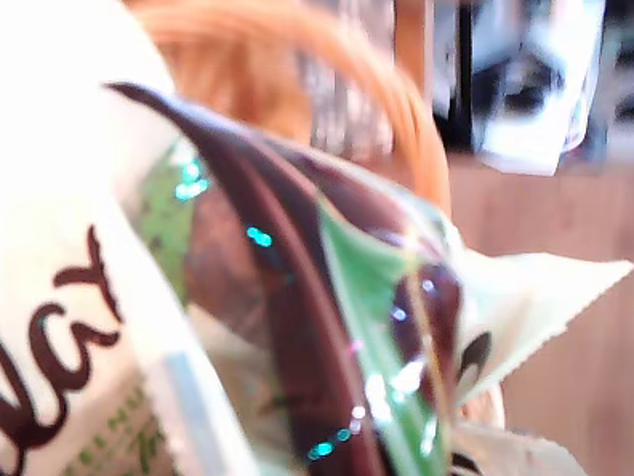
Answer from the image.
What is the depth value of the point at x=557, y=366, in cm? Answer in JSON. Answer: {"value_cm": 43.7}
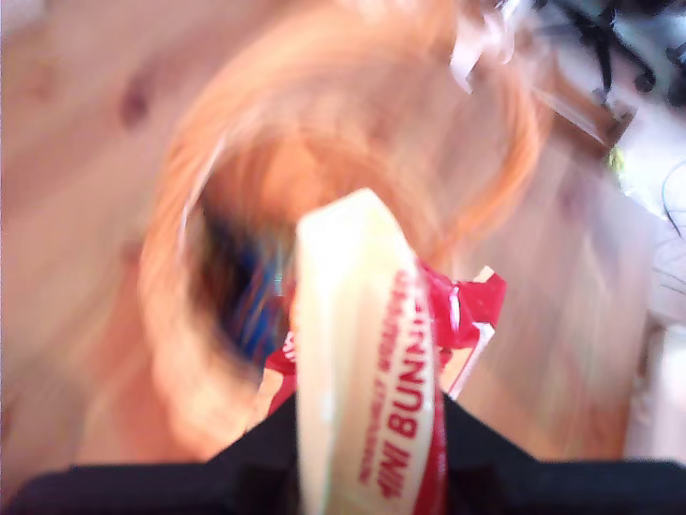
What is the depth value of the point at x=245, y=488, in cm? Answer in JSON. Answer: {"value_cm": 5.9}
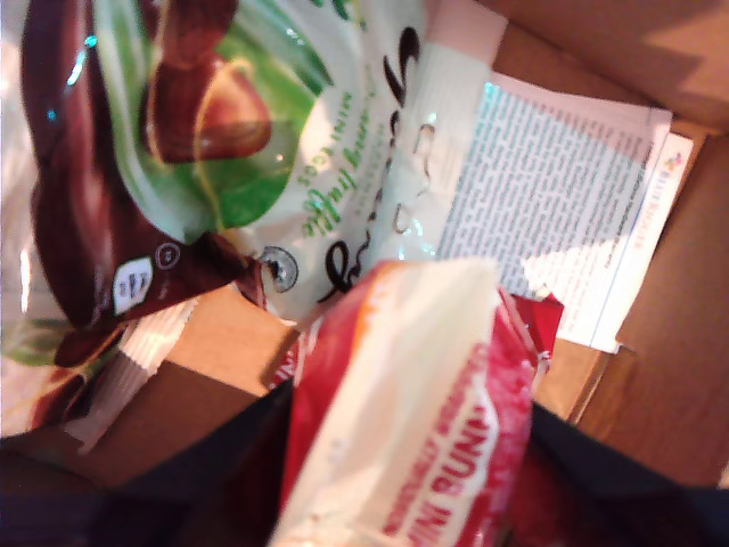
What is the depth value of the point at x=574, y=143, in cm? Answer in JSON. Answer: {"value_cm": 17.1}
